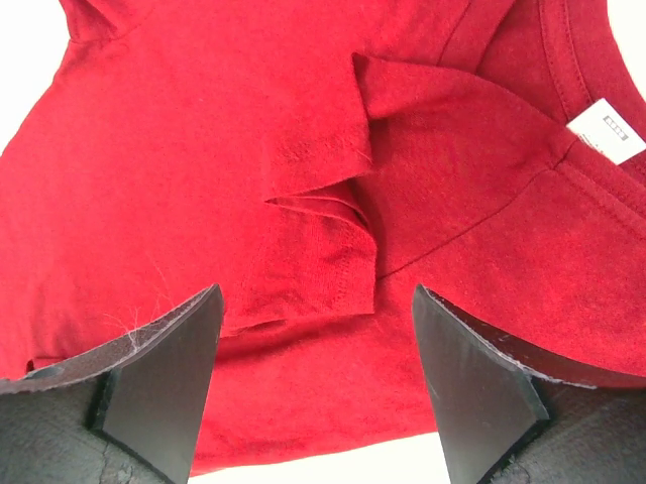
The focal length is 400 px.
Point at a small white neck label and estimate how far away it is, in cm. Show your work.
Position in the image: (606, 126)
Endpoints: (584, 111), (629, 159)
Span in the image = √((629 - 584)² + (159 - 111)²) = 66 px
True span ≈ 2.7 cm
Depth = focal length × true span / span in the image = 400 × 2.7 / 66 = 16.4 cm
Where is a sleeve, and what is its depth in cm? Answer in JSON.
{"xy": [323, 192], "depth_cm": 20.7}
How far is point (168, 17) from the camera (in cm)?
26.3
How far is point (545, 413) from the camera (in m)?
0.062
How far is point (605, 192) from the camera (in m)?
0.167
